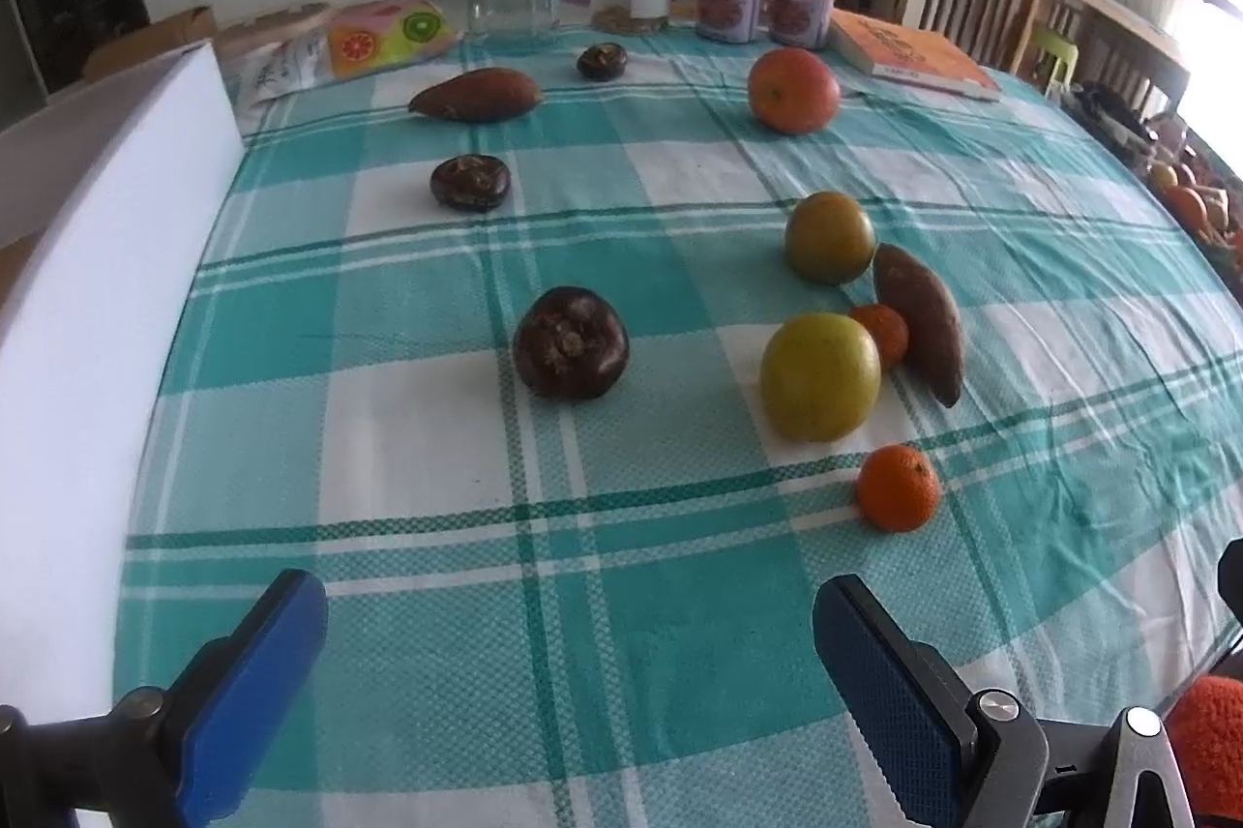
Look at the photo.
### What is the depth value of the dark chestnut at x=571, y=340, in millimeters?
234 mm

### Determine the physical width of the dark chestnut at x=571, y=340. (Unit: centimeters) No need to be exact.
4 cm

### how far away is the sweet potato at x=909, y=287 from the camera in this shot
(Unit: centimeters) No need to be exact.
25 cm

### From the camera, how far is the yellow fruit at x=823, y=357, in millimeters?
208 mm

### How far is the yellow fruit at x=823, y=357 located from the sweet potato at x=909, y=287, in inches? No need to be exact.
3 in

